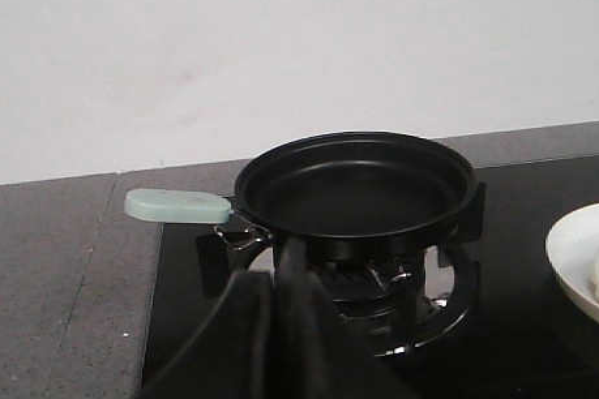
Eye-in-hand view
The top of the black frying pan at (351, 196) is 0.153 meters above the work surface.
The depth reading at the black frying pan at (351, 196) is 0.479 meters.
